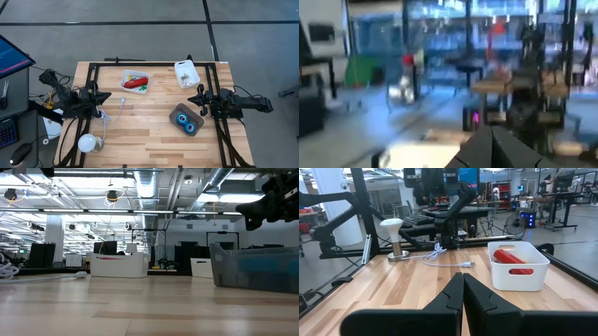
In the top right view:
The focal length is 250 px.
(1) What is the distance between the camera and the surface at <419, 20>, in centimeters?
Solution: About 495.2 cm.
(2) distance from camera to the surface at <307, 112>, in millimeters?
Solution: About 3522 mm.
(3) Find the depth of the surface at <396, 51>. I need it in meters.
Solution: About 5.172 m.
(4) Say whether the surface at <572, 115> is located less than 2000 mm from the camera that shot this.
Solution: Nope.
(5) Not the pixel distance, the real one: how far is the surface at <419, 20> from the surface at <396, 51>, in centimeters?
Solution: About 77.4 cm.
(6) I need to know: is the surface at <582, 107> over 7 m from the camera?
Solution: Nope.
